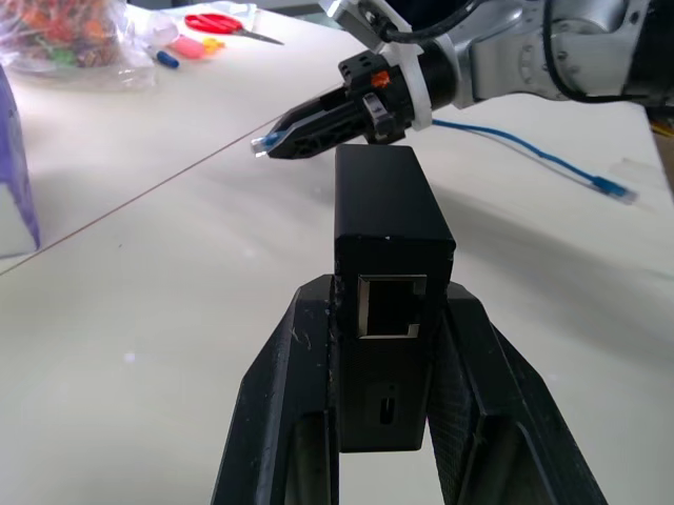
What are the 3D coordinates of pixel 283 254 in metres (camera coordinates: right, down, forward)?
(-0.031, -0.001, 0.244)

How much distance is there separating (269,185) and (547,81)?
0.602 feet

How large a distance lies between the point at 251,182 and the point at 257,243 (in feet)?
0.206

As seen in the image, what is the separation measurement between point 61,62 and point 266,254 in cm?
28.5

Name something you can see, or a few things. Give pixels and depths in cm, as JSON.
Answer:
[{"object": "small black box", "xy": [389, 225], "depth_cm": 7.4}]

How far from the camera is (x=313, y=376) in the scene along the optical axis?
0.205ft

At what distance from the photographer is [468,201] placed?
32.1cm

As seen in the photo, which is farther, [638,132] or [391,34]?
[638,132]

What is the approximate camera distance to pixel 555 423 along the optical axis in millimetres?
60

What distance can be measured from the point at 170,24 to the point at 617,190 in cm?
47.7

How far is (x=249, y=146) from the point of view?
329 millimetres

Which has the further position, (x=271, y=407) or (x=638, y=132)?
(x=638, y=132)

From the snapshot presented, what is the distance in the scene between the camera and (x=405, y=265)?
2.85 inches

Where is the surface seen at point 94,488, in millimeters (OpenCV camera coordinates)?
(-81, 78, 140)

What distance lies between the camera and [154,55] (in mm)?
442

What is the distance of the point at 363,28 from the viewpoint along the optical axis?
0.250 m

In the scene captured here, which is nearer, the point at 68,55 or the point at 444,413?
the point at 444,413

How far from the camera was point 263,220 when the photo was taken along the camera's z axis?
0.862ft
